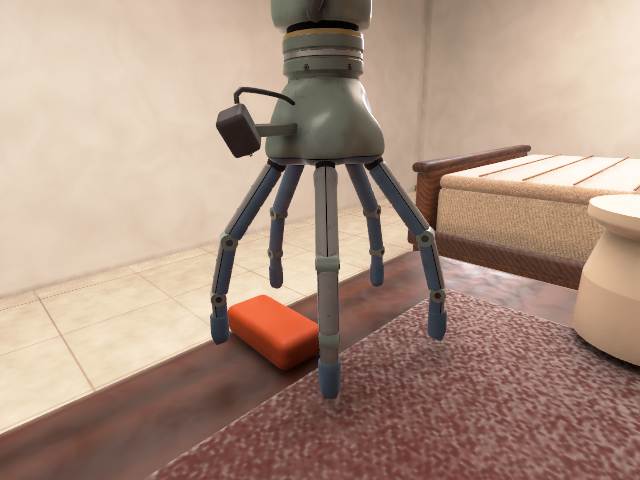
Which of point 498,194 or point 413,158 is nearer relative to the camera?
point 498,194

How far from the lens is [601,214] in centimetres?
28.2

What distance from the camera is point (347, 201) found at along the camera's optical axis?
4618mm

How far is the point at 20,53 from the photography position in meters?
2.227

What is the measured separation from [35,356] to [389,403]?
2.142 meters

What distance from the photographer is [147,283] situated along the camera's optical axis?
2590 mm

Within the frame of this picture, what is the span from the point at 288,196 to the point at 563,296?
1.162ft

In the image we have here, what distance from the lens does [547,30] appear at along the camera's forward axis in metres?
4.088

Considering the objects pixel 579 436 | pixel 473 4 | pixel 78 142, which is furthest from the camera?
pixel 473 4

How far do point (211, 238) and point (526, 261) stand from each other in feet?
8.248

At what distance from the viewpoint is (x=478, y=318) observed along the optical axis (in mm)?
360

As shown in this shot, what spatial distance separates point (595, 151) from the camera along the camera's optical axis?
403.0 centimetres

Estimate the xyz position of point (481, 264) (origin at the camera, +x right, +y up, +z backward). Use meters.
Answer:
(0.996, -0.151, -2.295)

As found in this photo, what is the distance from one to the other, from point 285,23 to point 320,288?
0.180 m

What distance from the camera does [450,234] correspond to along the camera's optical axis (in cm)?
240.2

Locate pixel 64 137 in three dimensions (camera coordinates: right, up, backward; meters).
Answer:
(-1.691, 0.678, -2.463)

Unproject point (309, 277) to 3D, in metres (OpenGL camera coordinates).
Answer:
(-0.074, -0.265, -2.635)

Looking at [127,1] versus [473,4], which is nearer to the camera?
[127,1]

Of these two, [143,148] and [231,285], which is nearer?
[231,285]

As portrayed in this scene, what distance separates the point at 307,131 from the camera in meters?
0.252

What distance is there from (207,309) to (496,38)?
14.961 ft

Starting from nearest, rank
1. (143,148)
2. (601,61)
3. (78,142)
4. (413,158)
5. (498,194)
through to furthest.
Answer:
1. (498,194)
2. (78,142)
3. (143,148)
4. (601,61)
5. (413,158)

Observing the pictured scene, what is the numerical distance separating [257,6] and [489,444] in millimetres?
3763
